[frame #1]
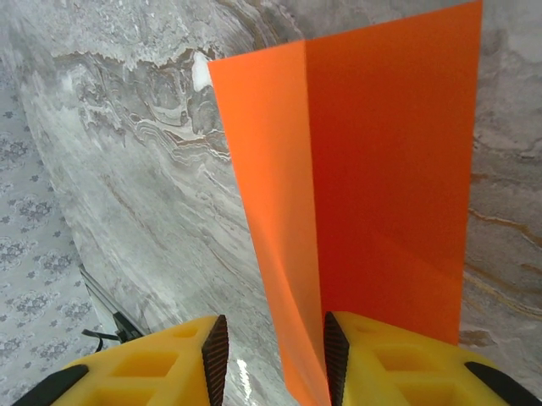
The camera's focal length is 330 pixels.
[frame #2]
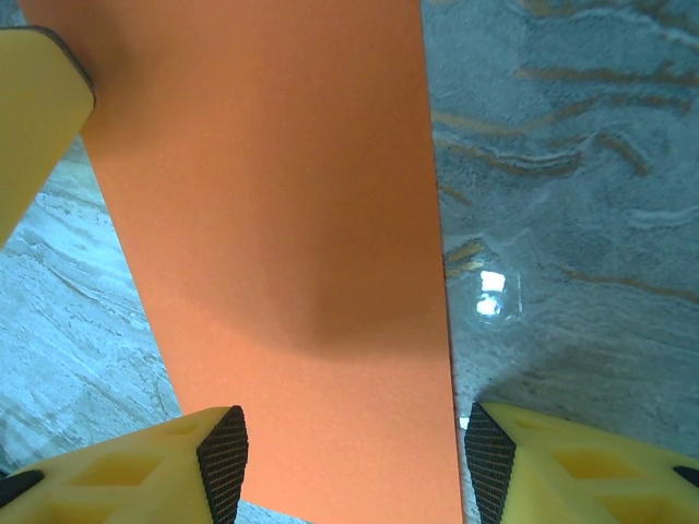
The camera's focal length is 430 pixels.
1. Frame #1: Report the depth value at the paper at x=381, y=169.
Roughly 0.102 m
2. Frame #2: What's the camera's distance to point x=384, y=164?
Roughly 0.077 m
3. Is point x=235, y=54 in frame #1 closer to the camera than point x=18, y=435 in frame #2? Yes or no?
Yes
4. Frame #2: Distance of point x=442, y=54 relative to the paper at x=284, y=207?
Roughly 0.044 m
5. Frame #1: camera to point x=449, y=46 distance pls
Roughly 0.080 m
